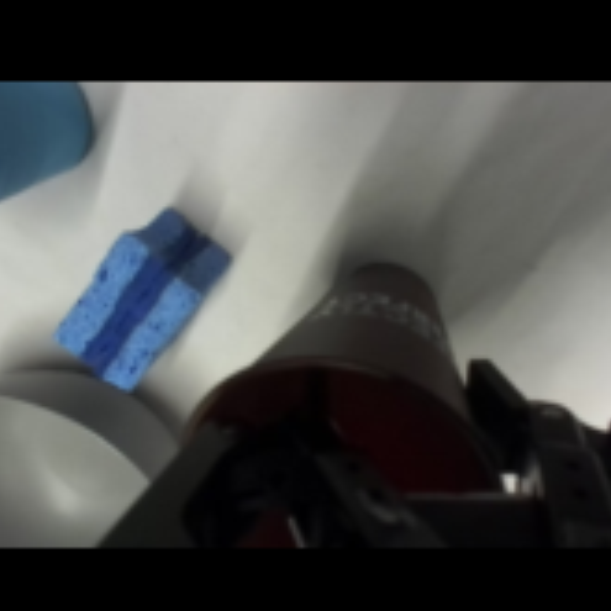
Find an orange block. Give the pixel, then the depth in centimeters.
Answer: not in frame
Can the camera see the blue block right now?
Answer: yes
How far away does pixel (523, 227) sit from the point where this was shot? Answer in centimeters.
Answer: 21.1 centimeters
